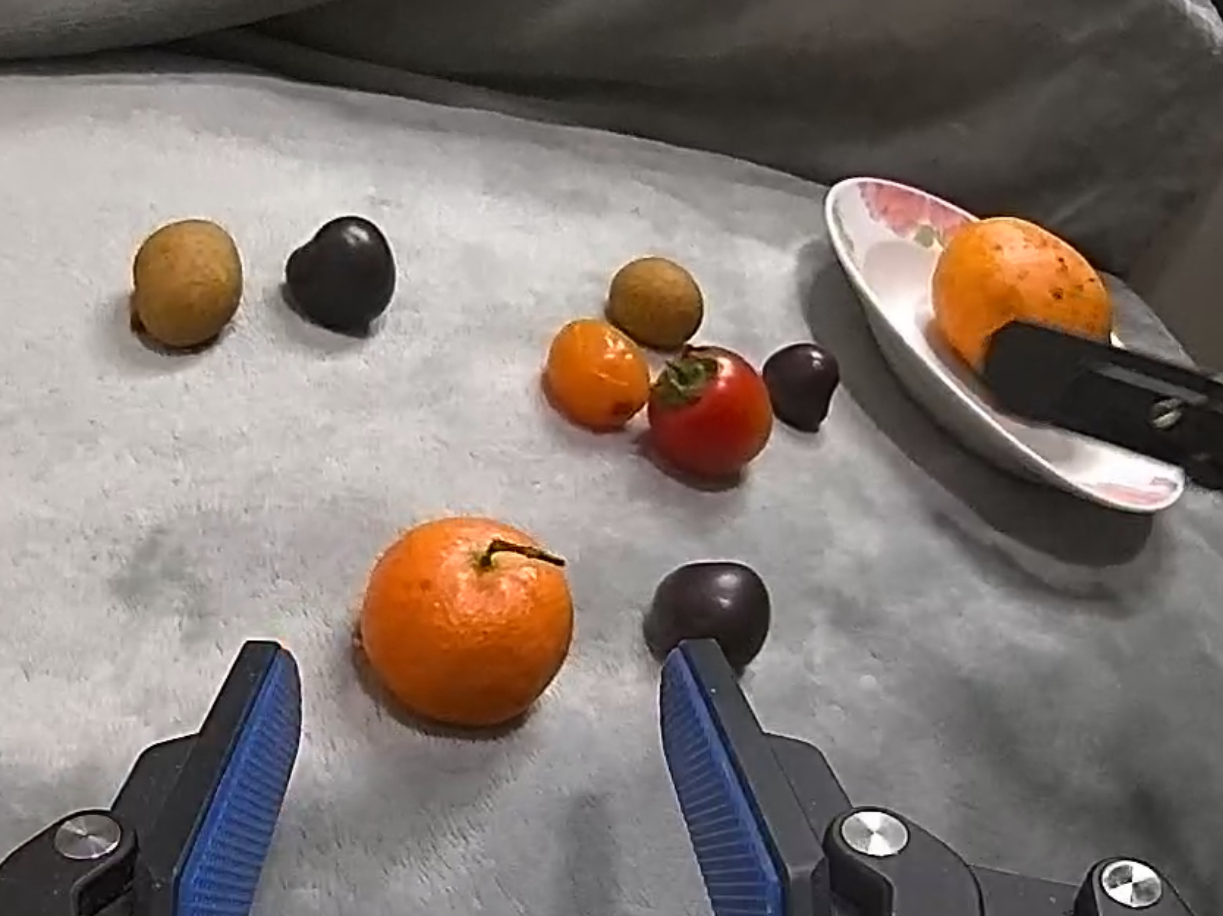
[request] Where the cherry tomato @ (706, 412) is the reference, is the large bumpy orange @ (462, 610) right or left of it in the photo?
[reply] Left.
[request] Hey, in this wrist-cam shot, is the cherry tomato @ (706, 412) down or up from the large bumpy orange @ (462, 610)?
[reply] Up.
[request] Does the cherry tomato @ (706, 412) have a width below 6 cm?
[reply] Yes.
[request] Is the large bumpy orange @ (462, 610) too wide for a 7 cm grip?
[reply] No.
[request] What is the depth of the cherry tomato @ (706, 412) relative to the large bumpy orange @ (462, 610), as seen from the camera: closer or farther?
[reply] Farther.
